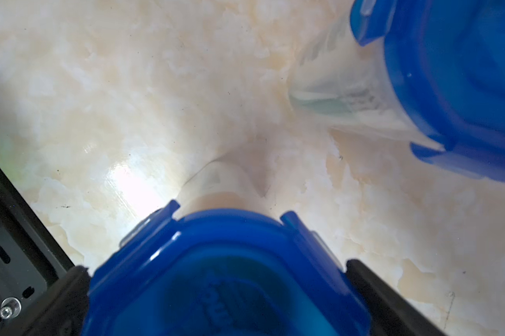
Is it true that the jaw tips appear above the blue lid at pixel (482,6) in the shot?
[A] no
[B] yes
A

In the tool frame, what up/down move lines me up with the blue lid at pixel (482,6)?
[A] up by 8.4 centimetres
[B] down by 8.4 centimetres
A

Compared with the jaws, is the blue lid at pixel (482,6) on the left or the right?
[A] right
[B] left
A

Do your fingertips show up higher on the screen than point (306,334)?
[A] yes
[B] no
A

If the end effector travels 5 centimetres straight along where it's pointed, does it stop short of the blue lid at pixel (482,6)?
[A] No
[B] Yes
A

